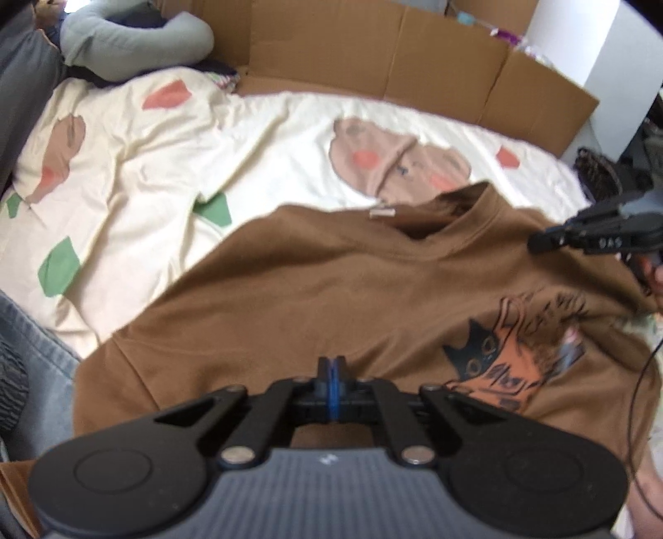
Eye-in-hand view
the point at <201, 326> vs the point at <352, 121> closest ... The point at <201, 326>.
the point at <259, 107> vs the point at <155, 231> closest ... The point at <155, 231>.
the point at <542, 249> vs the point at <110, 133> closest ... The point at <542, 249>.
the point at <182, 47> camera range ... 327 mm.
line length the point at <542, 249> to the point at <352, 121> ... 320 mm.
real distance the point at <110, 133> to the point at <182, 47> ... 202 mm.
